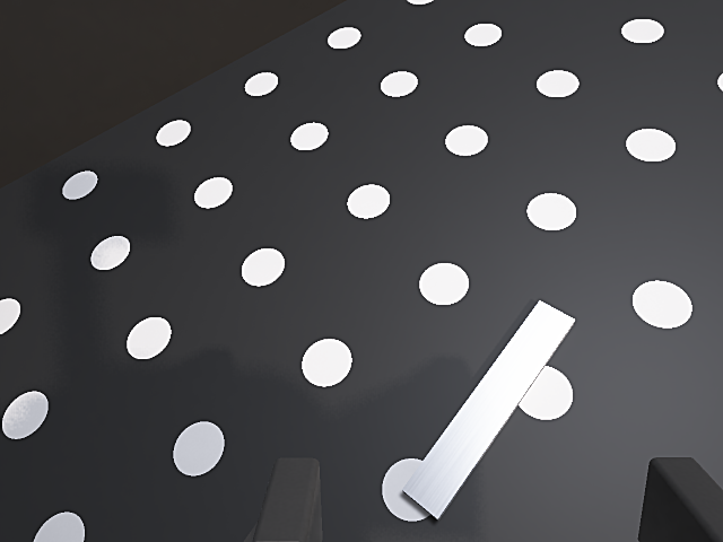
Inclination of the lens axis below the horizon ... 56°
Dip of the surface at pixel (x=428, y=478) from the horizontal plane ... 0°
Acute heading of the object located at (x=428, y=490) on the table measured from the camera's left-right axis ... 50°
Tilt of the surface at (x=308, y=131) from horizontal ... 0°
